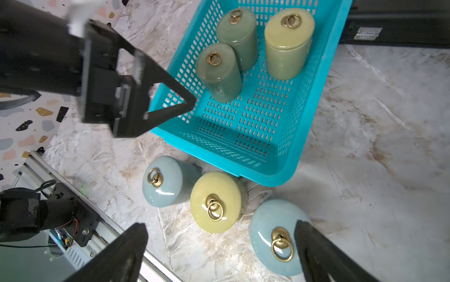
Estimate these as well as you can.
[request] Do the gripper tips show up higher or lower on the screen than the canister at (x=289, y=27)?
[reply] Lower.
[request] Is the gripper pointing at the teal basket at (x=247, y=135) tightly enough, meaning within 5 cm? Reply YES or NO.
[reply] NO.
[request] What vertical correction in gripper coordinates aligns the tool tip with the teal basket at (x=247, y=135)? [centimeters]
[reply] 5.2 cm down.
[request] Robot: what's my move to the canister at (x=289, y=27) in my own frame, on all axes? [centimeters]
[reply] 10.8 cm to the right, then 12.5 cm up, then 24.2 cm forward.
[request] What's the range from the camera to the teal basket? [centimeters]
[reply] 32.9 cm.
